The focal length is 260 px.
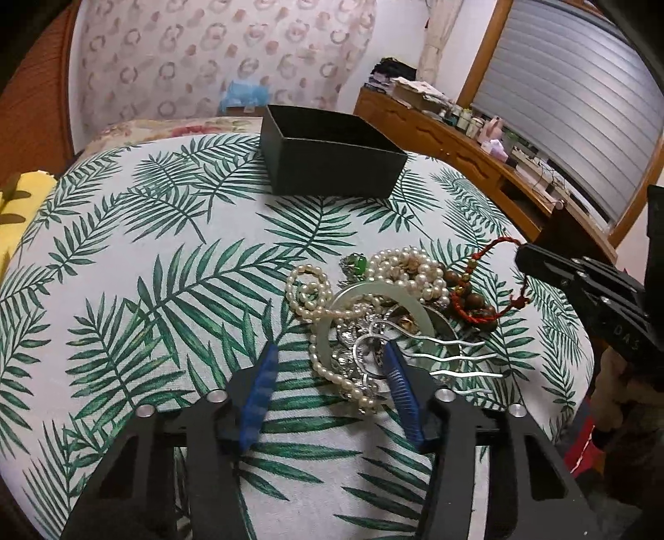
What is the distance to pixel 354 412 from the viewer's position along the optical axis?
0.120m

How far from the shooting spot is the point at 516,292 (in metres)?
0.230

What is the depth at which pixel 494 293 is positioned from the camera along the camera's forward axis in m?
0.217

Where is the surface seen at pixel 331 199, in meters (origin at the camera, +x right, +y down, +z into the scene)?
(0.000, -0.080, 0.237)

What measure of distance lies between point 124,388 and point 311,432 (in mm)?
100

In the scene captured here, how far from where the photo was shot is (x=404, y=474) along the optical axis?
0.100 m

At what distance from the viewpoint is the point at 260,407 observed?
85 mm

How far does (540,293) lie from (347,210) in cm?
27.3

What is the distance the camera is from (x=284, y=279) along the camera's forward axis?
6.44 inches

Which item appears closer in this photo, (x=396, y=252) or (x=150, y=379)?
(x=150, y=379)

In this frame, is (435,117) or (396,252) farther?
(435,117)

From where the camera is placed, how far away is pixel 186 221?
173 mm

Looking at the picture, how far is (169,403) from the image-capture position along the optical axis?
9.6 centimetres

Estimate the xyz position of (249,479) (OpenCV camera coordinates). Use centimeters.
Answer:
(-3.7, 8.8, 8.6)

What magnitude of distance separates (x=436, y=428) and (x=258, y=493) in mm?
84

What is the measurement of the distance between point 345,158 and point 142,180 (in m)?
0.207

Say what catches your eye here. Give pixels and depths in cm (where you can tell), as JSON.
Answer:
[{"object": "pearls", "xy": [409, 270], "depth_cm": 17.6}, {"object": "box", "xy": [332, 160], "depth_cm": 20.5}, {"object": "red cord", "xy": [504, 243]}, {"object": "tabletop", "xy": [145, 249], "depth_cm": 14.6}]

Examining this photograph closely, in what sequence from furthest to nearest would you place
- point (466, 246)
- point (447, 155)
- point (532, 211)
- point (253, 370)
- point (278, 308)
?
1. point (447, 155)
2. point (532, 211)
3. point (466, 246)
4. point (278, 308)
5. point (253, 370)
